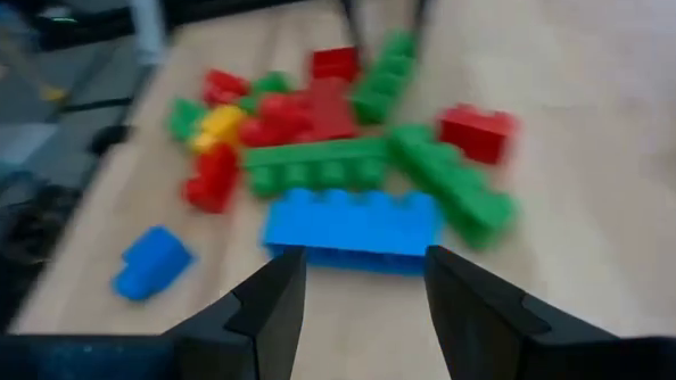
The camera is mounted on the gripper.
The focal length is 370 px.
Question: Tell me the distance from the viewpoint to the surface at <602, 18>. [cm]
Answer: 40.7 centimetres from the camera.

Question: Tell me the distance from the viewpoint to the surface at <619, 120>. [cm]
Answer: It's roughly 32.0 centimetres from the lens.

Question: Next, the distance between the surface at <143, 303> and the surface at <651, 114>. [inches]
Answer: They're about 17.9 inches apart.

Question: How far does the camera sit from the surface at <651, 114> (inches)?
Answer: The camera is 12.5 inches from the surface at <651, 114>.

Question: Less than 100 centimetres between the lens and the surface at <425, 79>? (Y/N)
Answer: Y

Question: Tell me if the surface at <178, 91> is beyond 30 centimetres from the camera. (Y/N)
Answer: Y

